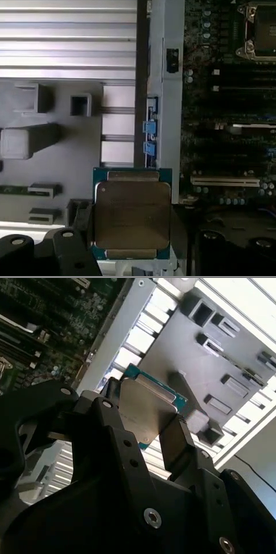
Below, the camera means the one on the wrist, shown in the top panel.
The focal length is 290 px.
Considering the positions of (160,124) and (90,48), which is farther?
(90,48)

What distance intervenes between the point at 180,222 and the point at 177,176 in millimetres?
102

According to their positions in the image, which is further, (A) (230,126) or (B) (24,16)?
(B) (24,16)

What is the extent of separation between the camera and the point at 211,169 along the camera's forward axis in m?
0.393

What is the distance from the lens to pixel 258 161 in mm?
397

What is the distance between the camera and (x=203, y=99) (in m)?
0.387

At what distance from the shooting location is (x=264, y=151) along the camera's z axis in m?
0.396

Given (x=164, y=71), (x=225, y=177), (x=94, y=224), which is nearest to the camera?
(x=94, y=224)

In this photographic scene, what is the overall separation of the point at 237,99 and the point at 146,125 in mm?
167

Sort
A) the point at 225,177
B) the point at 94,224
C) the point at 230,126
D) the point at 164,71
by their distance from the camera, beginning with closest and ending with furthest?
1. the point at 94,224
2. the point at 164,71
3. the point at 230,126
4. the point at 225,177

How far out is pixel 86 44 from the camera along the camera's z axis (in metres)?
0.395

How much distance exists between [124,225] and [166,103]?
0.363 feet

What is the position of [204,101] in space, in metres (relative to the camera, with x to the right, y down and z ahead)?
(0.087, -0.049, 0.387)

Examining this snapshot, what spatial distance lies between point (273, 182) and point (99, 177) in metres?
0.314

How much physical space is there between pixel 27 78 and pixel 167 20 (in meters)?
0.248

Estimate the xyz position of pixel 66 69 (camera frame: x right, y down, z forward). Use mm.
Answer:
(-102, -97, 397)

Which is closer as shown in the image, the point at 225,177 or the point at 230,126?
the point at 230,126

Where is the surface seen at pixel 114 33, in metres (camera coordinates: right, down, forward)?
(-0.033, -0.146, 0.395)

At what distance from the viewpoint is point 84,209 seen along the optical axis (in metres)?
0.153

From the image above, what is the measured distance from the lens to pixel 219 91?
384mm

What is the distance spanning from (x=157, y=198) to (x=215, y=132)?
9.76 inches

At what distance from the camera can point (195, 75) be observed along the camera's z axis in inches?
15.09

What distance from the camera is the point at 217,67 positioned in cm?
38.1
